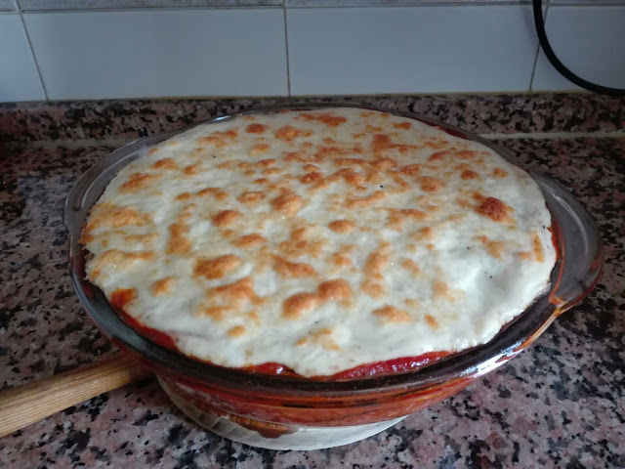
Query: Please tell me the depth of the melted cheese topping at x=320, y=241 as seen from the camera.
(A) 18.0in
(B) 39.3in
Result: A
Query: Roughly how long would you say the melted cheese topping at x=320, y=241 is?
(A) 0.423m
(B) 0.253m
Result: B
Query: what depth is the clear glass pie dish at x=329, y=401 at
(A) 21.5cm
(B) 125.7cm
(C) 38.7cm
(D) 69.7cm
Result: C
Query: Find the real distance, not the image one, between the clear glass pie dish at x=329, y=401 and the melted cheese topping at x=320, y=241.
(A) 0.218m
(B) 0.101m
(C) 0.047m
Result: B
